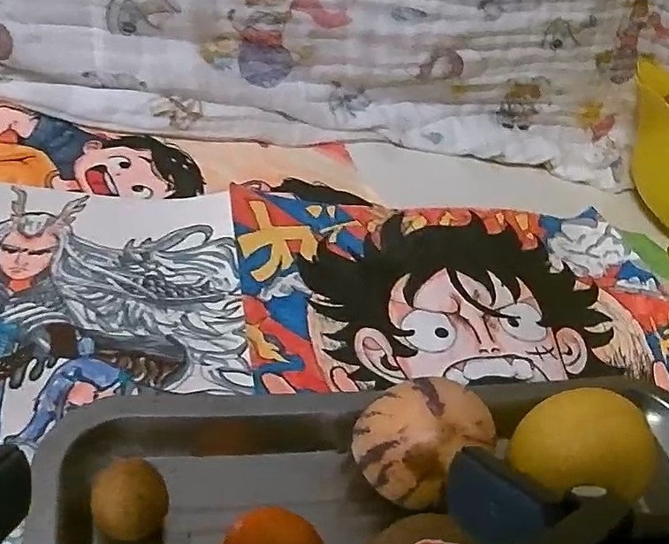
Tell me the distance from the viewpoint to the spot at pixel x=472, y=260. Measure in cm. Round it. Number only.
38

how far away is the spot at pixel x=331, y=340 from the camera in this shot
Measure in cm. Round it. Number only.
31

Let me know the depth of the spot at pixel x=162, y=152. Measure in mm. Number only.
406

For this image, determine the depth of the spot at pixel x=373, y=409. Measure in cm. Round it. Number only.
24

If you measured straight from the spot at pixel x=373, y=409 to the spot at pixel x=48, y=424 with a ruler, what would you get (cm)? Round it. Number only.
13

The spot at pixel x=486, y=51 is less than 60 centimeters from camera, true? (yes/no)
Yes.

